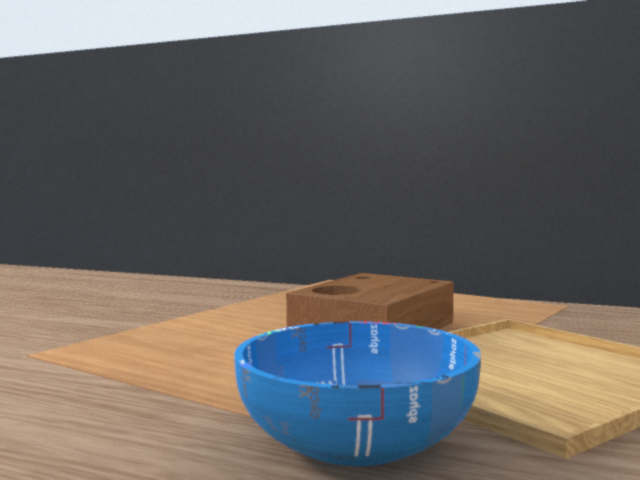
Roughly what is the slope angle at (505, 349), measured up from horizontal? 0 deg
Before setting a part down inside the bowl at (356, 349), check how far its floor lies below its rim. 4.4 centimeters
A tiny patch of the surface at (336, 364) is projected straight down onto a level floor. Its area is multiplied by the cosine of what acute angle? 66 deg
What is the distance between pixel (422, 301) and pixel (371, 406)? 28.0 centimeters
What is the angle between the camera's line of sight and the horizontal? 7 deg
